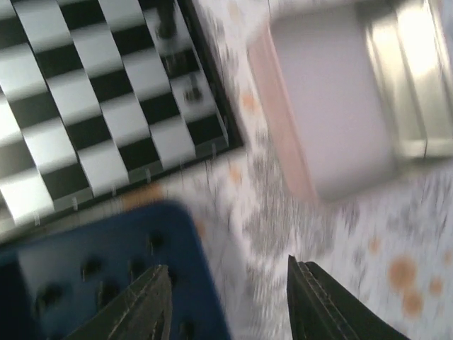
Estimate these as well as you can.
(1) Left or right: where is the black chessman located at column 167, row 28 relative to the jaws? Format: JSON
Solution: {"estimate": "left"}
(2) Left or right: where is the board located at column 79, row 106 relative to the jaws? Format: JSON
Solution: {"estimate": "left"}
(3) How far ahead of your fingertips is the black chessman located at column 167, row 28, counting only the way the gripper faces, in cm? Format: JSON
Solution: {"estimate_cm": 22.6}
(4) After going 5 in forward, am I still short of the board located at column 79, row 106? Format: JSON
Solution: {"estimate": true}
